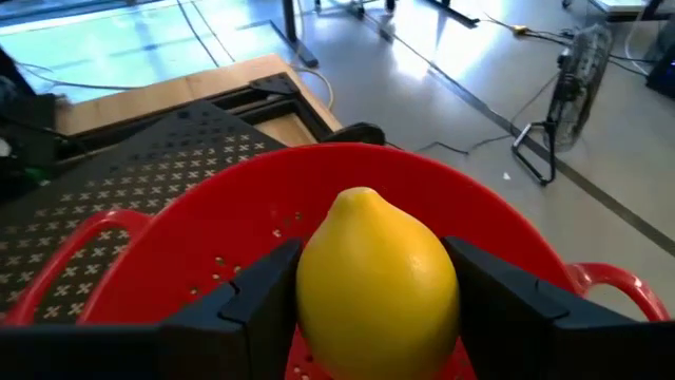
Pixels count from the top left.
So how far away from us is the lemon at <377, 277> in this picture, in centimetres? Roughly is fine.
approximately 8 centimetres
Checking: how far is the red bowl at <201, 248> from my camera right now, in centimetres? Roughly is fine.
approximately 14 centimetres
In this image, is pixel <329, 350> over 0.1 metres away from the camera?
no
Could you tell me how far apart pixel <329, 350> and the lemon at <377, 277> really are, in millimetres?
approximately 21 millimetres
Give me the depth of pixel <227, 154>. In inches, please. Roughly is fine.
approximately 10 inches
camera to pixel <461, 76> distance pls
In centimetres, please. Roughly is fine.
approximately 213 centimetres
